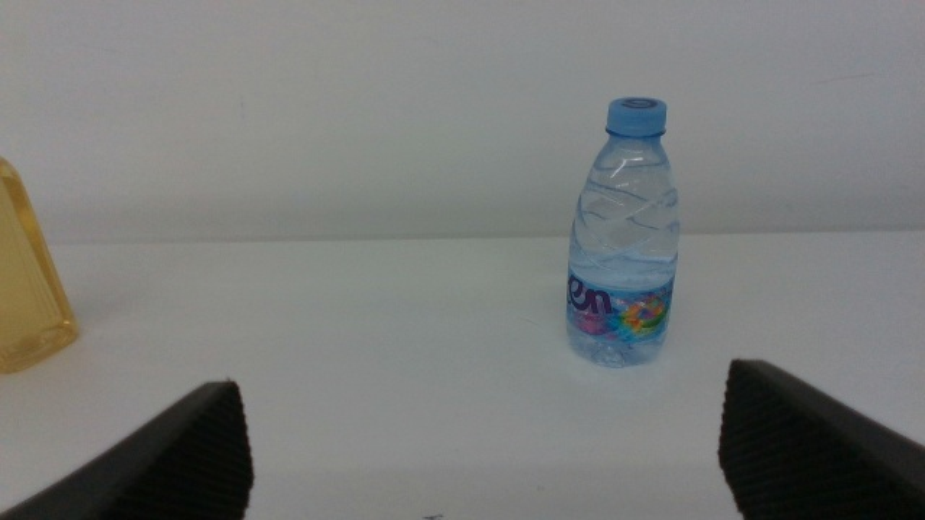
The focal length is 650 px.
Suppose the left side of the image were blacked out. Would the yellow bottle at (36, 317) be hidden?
yes
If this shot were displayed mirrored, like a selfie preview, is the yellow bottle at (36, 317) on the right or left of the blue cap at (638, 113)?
right
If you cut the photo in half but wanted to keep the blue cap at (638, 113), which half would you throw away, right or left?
left
